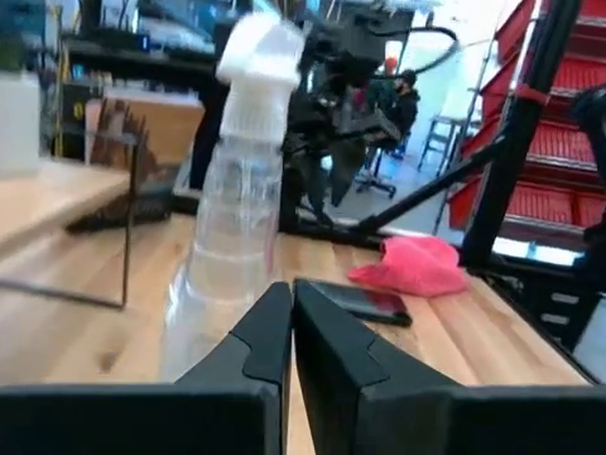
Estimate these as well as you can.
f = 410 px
Centering the tool tip on the bottle calls for a sideways translation of 17 mm to the left.
Looking through the wrist camera, the vertical separation between the gripper's forward line and the bottle is 11 mm up.
